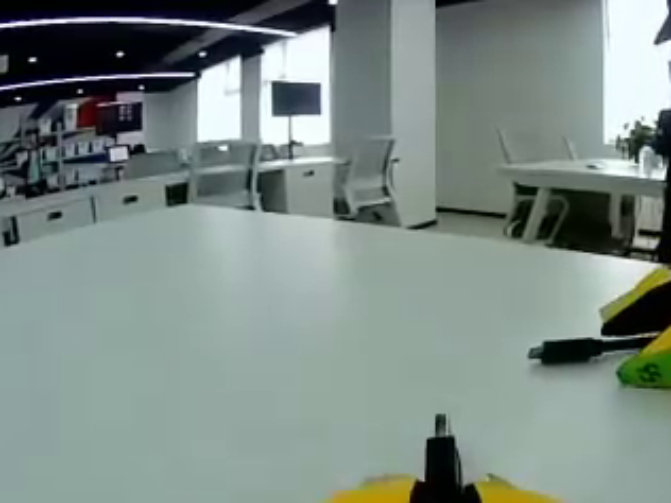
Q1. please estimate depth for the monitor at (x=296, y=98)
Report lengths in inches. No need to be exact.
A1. About 166 in.

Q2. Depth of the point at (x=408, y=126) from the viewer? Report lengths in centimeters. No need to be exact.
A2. About 391 cm.

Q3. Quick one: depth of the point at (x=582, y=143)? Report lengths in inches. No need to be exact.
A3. About 150 in.

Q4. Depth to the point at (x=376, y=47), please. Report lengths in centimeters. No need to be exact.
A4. About 372 cm.

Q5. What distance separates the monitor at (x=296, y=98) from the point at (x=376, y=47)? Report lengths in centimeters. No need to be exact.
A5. About 95 cm.

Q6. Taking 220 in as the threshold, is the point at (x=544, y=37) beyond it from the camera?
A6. No.

